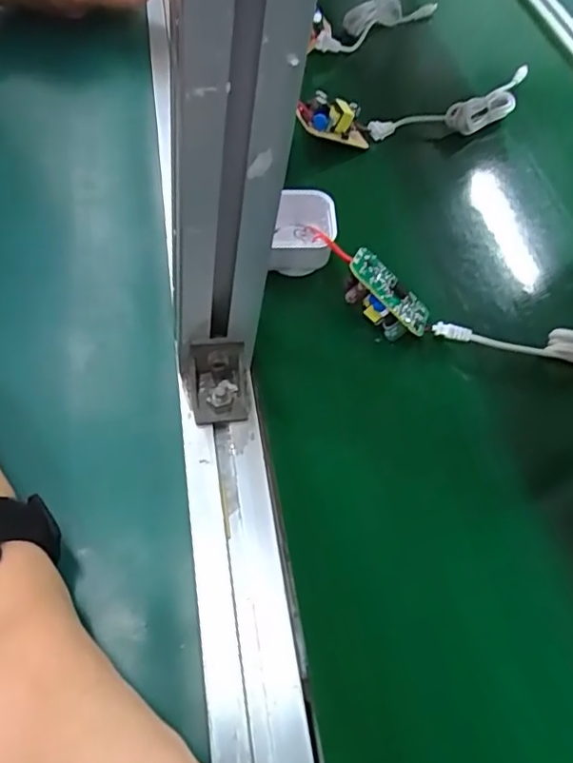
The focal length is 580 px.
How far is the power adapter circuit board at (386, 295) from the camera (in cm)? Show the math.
Opposite edges: (353, 255), (426, 329)
True span ~ 6.5 cm
Span in pixels = sqrt((426 - 353)**2 + (329 - 255)**2) = 104 px
Depth = focal length * true span / span in pixels = 580 * 6.5 / 104 = 36.2 cm
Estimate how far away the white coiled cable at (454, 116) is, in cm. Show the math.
Opposite edges: (366, 132), (527, 73)
True span ~ 15.3 cm
Span in pixels = sqrt((527 - 366)**2 + (132 - 73)**2) = 171 px
Depth = focal length * true span / span in pixels = 580 * 15.3 / 171 = 51.9 cm
